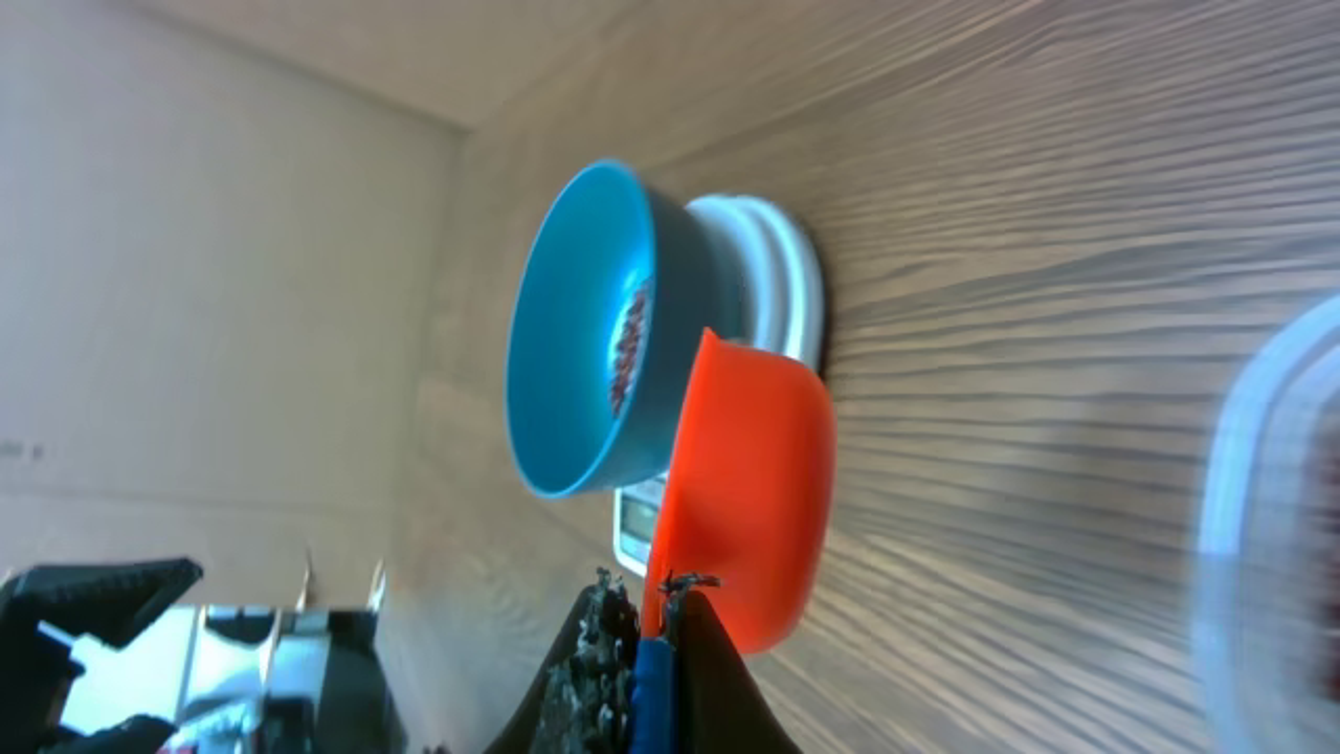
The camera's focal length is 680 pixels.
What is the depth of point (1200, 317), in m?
0.200
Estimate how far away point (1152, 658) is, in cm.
19.7
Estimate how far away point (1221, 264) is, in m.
0.198
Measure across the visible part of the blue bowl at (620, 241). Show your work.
Physical size ≈ 16.0 cm
Edge pixels: (529, 485), (679, 206)
Size in the image = √((679 - 529)² + (485 - 206)²) = 317 px
